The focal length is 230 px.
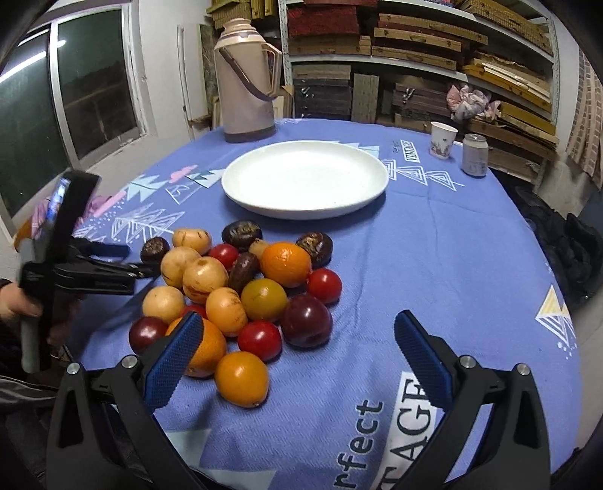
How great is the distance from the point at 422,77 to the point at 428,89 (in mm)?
102

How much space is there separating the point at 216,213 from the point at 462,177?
0.492 m

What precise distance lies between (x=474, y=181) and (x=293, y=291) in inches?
17.97

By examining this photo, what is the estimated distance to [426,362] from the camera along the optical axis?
72 millimetres

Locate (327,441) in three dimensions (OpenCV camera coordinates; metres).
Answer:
(0.019, 0.127, 0.112)

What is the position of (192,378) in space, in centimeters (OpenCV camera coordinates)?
(-8.3, 10.3, 14.9)

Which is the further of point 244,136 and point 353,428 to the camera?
point 244,136

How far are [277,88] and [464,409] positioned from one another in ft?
2.317

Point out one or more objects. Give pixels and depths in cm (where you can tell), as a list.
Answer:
- paper cup [442,140]: 43.4 cm
- beige thermos [247,79]: 46.0 cm
- dark bag [577,245]
- empty white plate [305,181]: 36.5 cm
- can [475,154]: 36.2 cm

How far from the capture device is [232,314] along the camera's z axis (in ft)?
0.539

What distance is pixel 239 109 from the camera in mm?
531

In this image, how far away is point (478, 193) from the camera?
0.340 metres

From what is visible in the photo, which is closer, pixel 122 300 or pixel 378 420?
pixel 378 420

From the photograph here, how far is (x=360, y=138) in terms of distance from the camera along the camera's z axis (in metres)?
0.561

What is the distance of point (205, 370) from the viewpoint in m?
0.138

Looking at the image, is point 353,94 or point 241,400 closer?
point 241,400

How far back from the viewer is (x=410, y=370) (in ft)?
0.481

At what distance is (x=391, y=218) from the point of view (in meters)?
0.290
